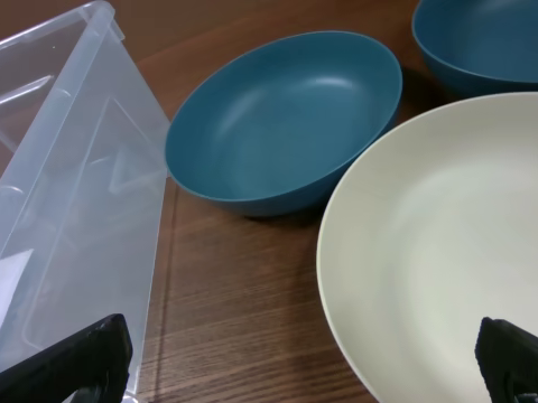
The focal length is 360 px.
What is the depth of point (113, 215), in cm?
24.9
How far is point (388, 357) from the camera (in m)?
0.183
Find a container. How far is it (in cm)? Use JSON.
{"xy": [63, 122], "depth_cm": 20.6}
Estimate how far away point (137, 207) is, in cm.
28.1
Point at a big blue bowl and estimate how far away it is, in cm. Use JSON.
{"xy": [283, 118], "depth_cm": 35.0}
